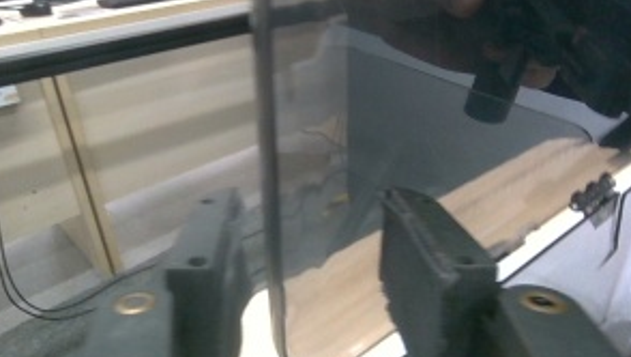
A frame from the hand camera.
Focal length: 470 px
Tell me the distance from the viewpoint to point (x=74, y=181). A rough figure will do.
119 centimetres
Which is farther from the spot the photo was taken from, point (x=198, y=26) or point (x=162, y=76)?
point (x=162, y=76)
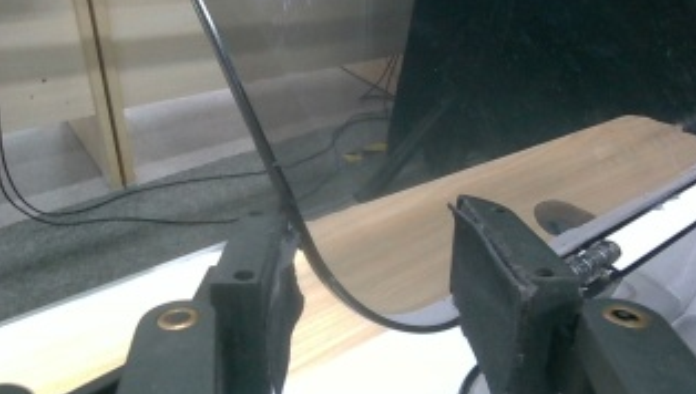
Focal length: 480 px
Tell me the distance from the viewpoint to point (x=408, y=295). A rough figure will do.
12 centimetres
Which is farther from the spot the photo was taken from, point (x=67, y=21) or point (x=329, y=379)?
point (x=67, y=21)
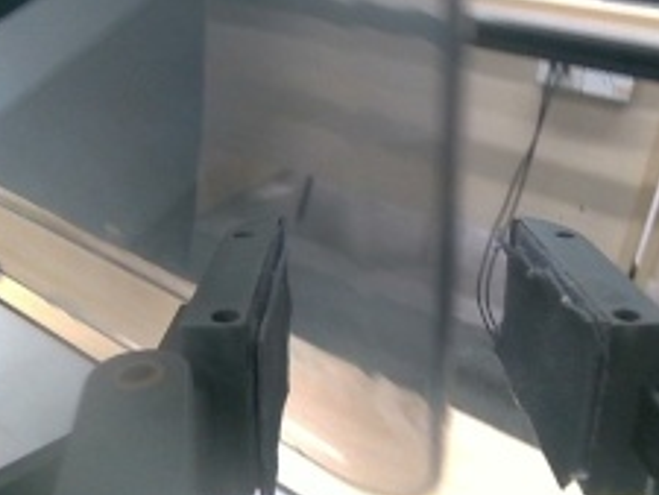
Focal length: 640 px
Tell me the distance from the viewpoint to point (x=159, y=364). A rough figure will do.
7 centimetres
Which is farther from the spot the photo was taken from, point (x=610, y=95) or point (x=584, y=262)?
point (x=610, y=95)
